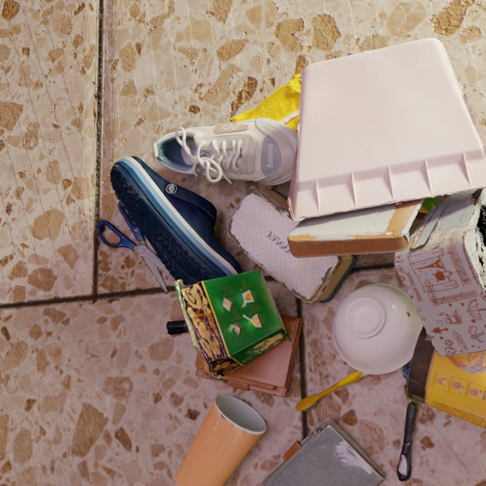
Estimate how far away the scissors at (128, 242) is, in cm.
94.4
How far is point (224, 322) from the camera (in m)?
0.718
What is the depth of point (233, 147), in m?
0.794
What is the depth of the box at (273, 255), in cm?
82.4
